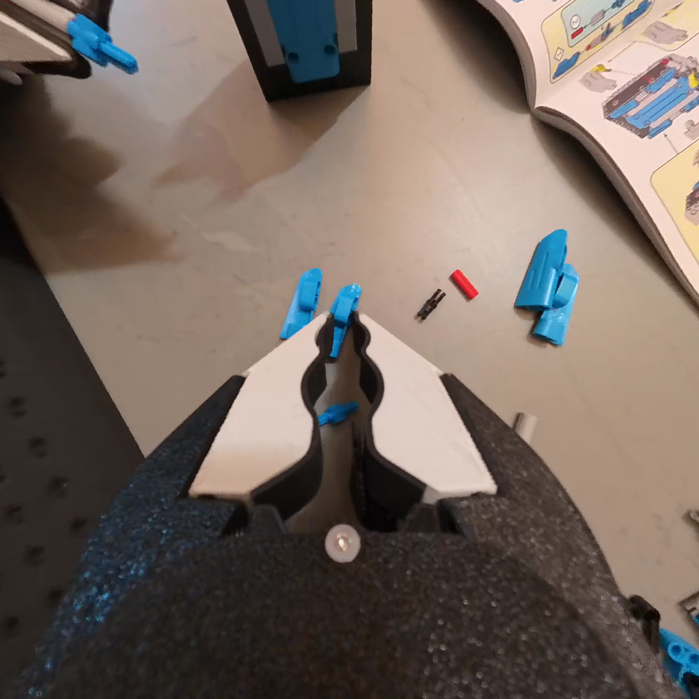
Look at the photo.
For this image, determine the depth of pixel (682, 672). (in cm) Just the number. 13.3
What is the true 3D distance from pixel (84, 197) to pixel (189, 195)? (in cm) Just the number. 6.0
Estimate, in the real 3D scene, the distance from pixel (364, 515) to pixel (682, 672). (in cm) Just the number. 14.7
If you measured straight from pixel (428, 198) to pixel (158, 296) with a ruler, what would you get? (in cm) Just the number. 15.0
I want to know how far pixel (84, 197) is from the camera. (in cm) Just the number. 16.6
